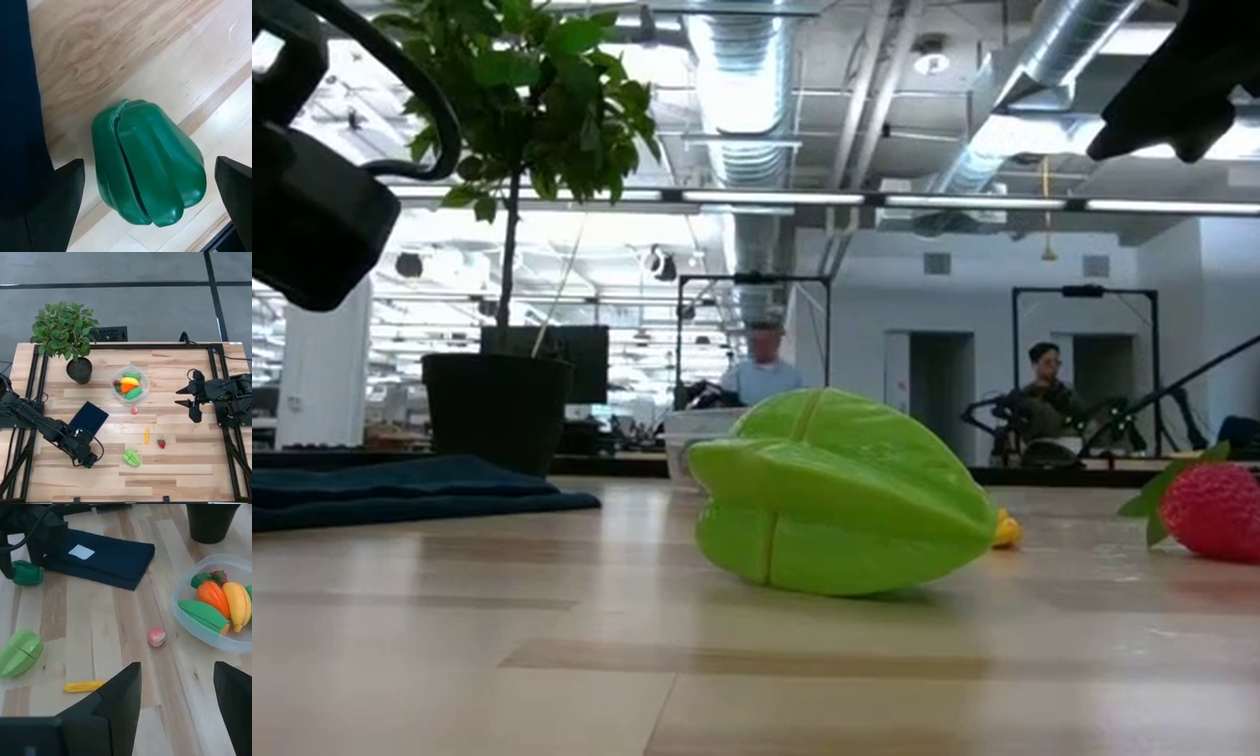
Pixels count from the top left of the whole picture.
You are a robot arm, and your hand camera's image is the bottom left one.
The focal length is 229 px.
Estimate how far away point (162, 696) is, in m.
0.319
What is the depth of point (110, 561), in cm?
47.1
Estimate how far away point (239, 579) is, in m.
0.415
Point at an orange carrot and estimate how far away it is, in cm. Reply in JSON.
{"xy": [212, 595], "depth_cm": 36.5}
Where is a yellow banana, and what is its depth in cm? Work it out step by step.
Pixel: (238, 604)
Edge pixels: (229, 608), (250, 602)
Apparent size = sqrt((250 - 229)^2 + (608 - 602)^2) = 22 px
Actual size ≈ 3.4 cm
Depth = focal length * actual size / apparent size = 229 * 3.4 / 22 = 35.4 cm
